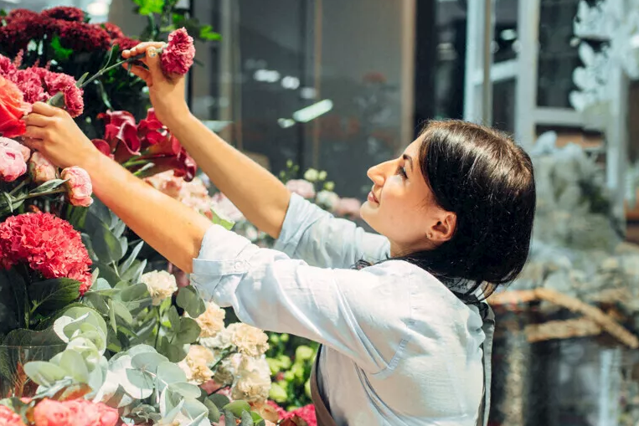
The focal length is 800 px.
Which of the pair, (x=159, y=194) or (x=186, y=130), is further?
(x=186, y=130)

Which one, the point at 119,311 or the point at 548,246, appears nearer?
the point at 119,311

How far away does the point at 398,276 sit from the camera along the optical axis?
1.23 m

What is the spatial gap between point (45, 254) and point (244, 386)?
0.53 m

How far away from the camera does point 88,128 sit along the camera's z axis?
1.57 metres

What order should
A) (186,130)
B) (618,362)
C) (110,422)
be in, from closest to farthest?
1. (110,422)
2. (186,130)
3. (618,362)

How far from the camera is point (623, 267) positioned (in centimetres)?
262

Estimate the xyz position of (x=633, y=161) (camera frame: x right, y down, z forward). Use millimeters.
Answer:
(977, -158, 2632)

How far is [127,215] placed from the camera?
124 centimetres

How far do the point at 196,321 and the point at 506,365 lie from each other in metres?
1.54

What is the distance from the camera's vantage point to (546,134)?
8.84 feet

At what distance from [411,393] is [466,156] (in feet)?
1.24

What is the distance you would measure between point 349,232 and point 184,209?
53 cm

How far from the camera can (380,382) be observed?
3.98 feet

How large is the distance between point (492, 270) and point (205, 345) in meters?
0.55

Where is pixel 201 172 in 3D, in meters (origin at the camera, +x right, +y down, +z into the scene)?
(-0.33, -0.11, 2.25)

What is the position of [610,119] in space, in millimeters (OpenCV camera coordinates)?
(914, -292, 2659)

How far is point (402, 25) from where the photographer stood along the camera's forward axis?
2.63 metres

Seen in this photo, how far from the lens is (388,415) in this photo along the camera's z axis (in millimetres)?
1240

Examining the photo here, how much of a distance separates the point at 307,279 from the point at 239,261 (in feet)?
0.35

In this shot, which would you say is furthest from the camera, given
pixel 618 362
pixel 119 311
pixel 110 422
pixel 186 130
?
pixel 618 362

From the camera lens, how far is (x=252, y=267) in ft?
3.94

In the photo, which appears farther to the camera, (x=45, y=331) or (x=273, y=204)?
(x=273, y=204)
